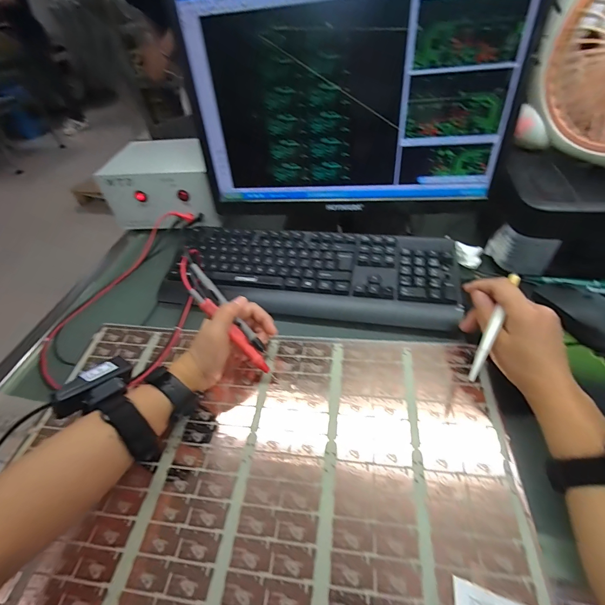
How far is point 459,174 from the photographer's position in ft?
1.532

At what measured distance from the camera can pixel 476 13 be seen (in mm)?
368

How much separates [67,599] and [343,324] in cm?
37.4

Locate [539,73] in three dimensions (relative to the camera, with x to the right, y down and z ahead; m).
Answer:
(0.313, -0.302, 0.429)

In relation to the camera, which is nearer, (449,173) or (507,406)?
(507,406)

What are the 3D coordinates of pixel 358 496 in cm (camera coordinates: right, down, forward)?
(5.2, 18.0, 30.3)

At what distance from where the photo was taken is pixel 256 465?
1.077ft

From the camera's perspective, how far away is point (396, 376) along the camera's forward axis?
38.3 cm

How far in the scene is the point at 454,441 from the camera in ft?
1.077

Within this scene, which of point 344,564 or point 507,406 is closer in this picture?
point 344,564

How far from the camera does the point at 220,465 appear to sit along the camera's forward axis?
0.331 m

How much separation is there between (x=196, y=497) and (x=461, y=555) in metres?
0.239

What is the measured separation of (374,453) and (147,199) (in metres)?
0.558

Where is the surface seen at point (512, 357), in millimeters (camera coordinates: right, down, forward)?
(203, 53, 313)

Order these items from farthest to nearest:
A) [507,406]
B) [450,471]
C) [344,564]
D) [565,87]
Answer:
[565,87], [507,406], [450,471], [344,564]

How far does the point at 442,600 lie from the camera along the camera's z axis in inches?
9.83

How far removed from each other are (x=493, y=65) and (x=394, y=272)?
27.0 centimetres

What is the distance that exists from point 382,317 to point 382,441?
0.531 feet

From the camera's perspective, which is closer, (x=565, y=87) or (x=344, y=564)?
(x=344, y=564)

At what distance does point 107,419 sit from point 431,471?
0.303 meters

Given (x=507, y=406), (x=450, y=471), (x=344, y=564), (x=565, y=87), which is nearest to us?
(x=344, y=564)

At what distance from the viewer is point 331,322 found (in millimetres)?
442

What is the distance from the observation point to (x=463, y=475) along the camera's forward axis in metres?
0.306
